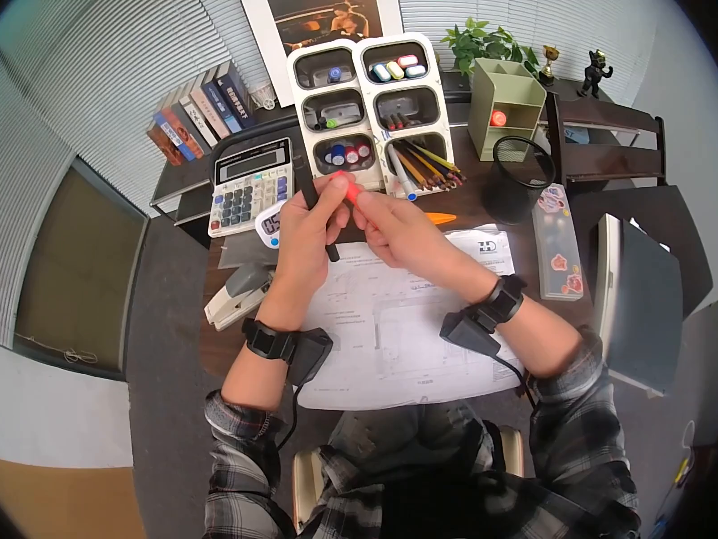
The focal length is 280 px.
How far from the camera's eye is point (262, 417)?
10.52 inches

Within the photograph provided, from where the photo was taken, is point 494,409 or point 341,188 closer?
point 341,188

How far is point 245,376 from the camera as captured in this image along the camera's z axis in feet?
0.89

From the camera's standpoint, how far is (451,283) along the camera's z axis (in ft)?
0.82

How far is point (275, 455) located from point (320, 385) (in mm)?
121

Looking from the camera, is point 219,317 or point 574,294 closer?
point 574,294

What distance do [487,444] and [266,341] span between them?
0.46 meters

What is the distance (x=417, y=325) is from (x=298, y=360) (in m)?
0.14

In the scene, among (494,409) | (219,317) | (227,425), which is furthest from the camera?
(494,409)

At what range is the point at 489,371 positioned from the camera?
285 mm

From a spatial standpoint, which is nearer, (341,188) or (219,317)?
(341,188)

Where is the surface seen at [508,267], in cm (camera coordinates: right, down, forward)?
(19.3, -0.2, 31.9)

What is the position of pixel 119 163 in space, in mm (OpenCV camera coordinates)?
(-1209, -530, 921)

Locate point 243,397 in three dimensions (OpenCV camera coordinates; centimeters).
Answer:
(-12.8, 14.5, 26.7)

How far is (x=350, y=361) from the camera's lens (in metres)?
0.31

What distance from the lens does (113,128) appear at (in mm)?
711

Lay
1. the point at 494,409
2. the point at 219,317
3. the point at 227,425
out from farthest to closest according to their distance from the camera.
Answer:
the point at 494,409 > the point at 219,317 > the point at 227,425

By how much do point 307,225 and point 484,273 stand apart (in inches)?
7.02

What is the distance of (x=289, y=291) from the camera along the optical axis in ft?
0.90

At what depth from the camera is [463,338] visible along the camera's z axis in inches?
10.25

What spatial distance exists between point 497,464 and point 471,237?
45.3 cm

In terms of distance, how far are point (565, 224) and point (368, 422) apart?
44.8 centimetres

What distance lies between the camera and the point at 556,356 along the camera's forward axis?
8.84 inches
